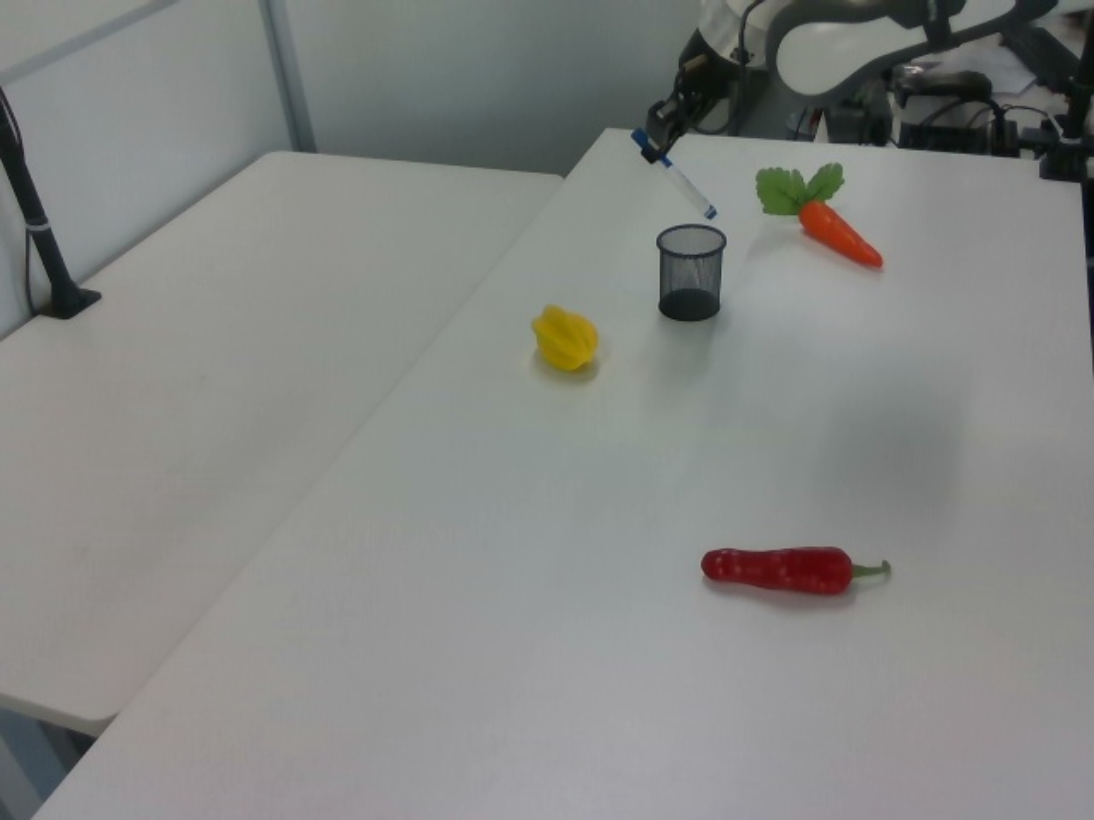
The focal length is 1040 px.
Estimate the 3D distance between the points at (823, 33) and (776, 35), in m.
0.050
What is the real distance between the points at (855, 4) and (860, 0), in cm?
1.0
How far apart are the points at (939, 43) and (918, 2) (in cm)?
4.1
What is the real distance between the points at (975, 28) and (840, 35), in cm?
11.3
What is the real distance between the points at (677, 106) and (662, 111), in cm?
2.1
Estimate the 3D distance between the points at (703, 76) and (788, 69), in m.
0.169
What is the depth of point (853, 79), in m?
0.965
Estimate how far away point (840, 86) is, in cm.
97.2
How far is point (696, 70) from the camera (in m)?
1.132
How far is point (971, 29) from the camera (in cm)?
90.4
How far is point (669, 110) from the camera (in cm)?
116.0
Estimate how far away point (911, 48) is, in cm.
93.0
